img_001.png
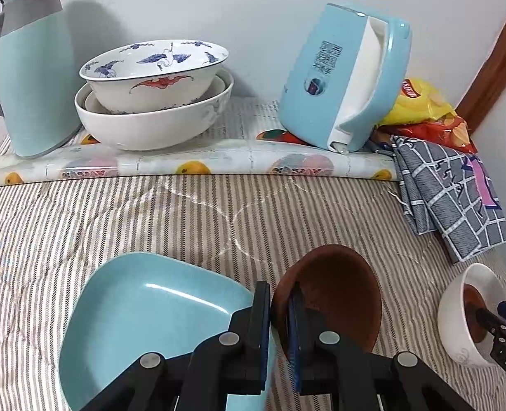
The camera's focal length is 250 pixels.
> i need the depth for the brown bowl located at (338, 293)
12.5 centimeters
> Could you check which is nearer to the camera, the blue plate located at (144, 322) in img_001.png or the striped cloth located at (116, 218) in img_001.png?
the blue plate
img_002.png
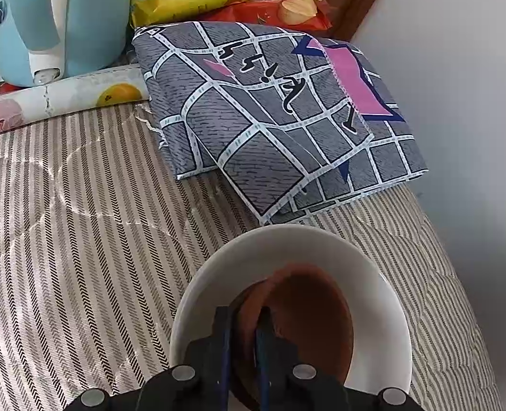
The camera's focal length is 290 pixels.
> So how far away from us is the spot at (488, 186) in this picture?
31.4 centimeters
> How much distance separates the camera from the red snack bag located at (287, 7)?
25.4 centimeters
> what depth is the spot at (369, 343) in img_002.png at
13.8 centimeters
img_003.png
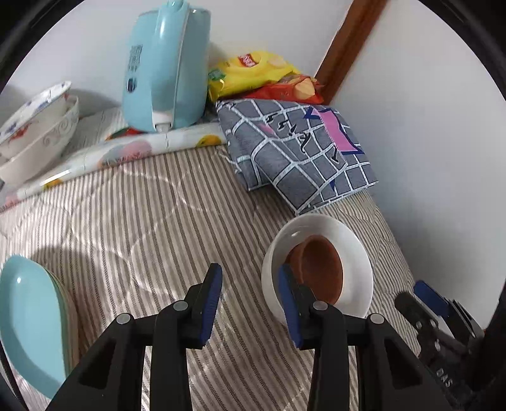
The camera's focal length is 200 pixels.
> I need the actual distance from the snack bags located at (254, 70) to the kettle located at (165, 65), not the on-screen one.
20.7 centimeters
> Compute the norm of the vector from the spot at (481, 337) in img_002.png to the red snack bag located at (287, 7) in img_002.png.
42.5 centimeters
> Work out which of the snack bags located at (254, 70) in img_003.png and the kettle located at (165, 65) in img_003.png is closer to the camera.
the kettle
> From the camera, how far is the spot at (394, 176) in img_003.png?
37.4 centimeters
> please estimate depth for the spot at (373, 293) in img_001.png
12.0 centimeters
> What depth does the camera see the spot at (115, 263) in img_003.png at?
16.4 centimeters
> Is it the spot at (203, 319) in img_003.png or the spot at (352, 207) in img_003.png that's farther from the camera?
the spot at (352, 207) in img_003.png
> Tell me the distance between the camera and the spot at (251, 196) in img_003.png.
25.2 centimeters
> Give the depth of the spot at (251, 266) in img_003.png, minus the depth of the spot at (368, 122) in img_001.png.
-4.2 centimeters
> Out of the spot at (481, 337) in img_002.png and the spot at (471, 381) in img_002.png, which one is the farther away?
the spot at (481, 337) in img_002.png
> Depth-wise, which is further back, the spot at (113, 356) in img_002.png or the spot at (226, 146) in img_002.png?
the spot at (226, 146) in img_002.png
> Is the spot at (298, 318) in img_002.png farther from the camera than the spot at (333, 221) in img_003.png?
no
